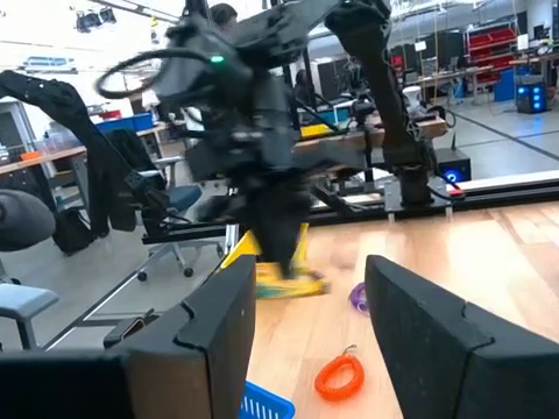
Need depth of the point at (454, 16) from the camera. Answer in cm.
483.1 centimetres
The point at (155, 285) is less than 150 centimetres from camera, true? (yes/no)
no
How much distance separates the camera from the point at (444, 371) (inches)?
2.6 inches
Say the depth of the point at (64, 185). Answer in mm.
3784 millimetres
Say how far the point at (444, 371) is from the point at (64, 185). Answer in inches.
170.3 inches
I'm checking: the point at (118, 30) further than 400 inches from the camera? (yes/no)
no
